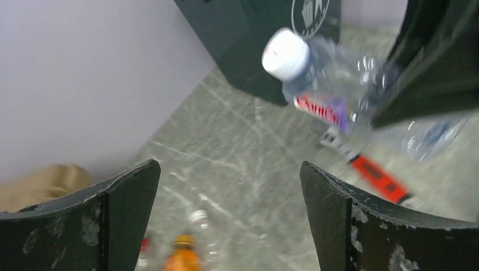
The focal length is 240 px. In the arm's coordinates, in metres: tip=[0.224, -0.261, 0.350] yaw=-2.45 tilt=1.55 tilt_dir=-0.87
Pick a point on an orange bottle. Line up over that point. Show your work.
Orange bottle: at (183, 259)
Going straight down, the gripper lands at: (309, 265)
Gap right in the image ≈ -0.209 m
Gap up in the image ≈ 0.013 m
Image right, in the arm's axes = (cos(yaw), sin(yaw)) = (cos(-2.45), sin(-2.45)) = (-0.770, -0.638)
Image up, in the arm's axes = (-sin(yaw), cos(yaw)) = (0.638, -0.770)
Move = gap right × image right + gap up × image up = -0.209 × (-0.770, -0.638) + 0.013 × (0.638, -0.770) = (0.169, 0.123) m
Goal = tip + move = (0.224, -0.261) + (0.169, 0.123) = (0.393, -0.138) m
Distance to move = √(0.169² + 0.123²) = 0.209 m
Lined up before the move (within 0.02 m)? 0.209 ≥ 0.02, so no
